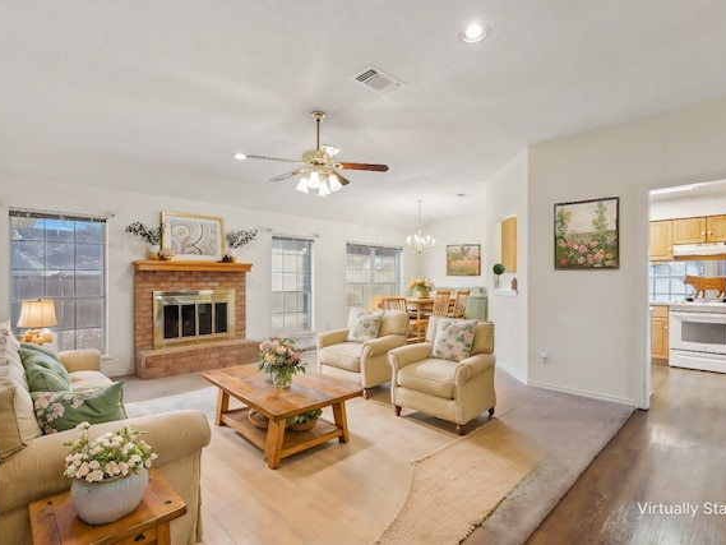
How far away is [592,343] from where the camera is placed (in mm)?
3987

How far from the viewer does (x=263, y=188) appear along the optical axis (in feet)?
19.3

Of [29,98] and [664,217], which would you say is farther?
[664,217]

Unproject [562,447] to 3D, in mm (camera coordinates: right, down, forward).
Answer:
(1508, 1322, 2897)

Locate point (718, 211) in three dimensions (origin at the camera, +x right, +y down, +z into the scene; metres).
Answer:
(5.01, -0.86, 5.32)

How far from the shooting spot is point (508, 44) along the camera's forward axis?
7.98 ft

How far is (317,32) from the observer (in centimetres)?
235

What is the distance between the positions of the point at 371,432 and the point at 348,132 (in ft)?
9.25

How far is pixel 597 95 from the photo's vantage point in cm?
316

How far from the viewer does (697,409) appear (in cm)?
367

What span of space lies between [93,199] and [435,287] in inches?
261

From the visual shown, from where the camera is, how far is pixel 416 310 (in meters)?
7.48

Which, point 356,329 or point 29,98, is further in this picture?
point 356,329

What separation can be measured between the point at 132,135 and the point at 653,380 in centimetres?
651

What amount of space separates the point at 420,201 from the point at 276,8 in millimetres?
5262

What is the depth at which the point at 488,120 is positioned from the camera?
3.66 metres

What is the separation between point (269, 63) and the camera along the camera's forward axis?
8.79 ft

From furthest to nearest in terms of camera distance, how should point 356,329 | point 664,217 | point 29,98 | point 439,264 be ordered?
point 439,264 > point 664,217 > point 356,329 > point 29,98

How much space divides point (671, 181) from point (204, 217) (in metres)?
5.70

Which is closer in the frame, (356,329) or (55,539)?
(55,539)

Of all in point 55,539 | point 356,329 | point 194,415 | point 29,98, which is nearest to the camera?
point 55,539

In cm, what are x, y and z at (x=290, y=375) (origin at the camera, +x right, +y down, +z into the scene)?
(-58, 82, 311)

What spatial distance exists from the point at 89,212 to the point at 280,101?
330 centimetres
